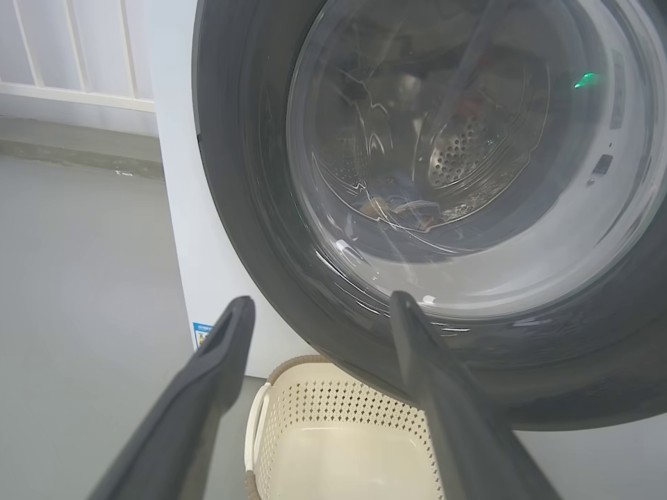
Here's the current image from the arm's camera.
<question>For this image, determine the depth of the surface at (x=24, y=273).</question>
<answer>702 mm</answer>
<question>What's the depth of the surface at (x=37, y=360) in this frame?</question>
<answer>556 mm</answer>
<question>Tell me if the surface at (x=39, y=241) is beyond 300 mm from the camera. (Y/N)</question>
<answer>Y</answer>
<question>What's the distance to the surface at (x=258, y=119) from the camera position?</question>
<answer>318 mm</answer>
<question>How much more remote from the camera is the surface at (x=211, y=245) than the surface at (x=251, y=51)?</question>
<answer>136 mm</answer>
<question>For this image, determine the depth of the surface at (x=299, y=196).</question>
<answer>367 mm</answer>
<question>what's the real distance the surface at (x=24, y=273) to the surface at (x=37, y=360)</question>
<answer>257 mm</answer>
